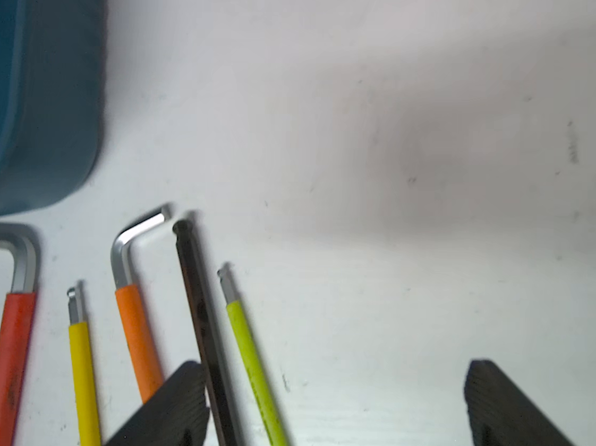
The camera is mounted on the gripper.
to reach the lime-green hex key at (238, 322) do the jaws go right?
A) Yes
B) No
B
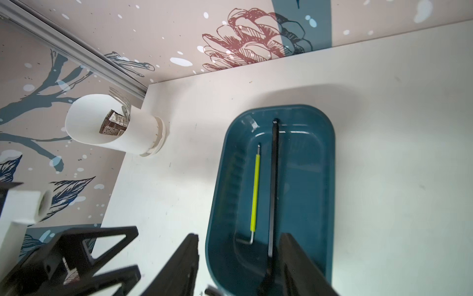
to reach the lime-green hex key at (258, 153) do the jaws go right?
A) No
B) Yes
B
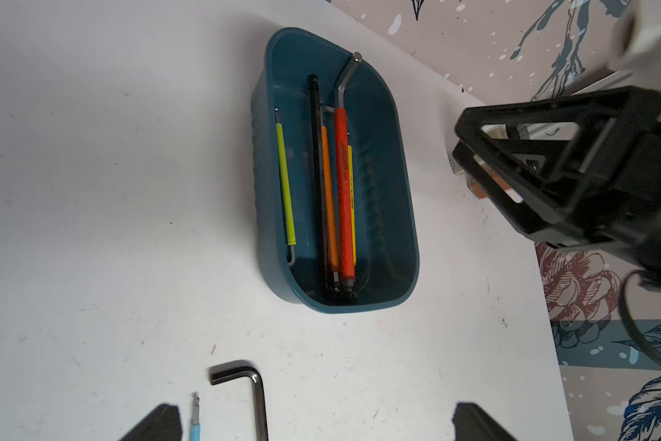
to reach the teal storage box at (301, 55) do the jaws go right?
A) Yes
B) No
B
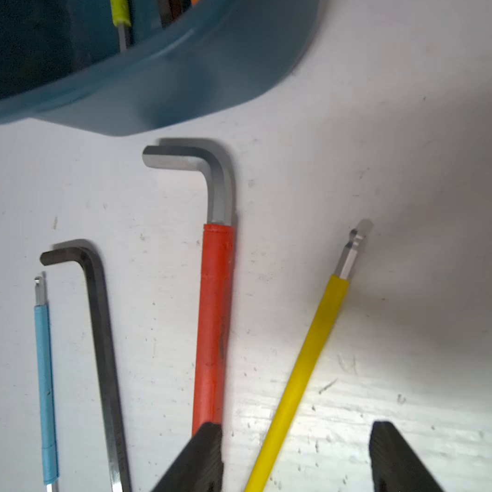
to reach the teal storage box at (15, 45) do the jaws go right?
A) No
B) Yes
A
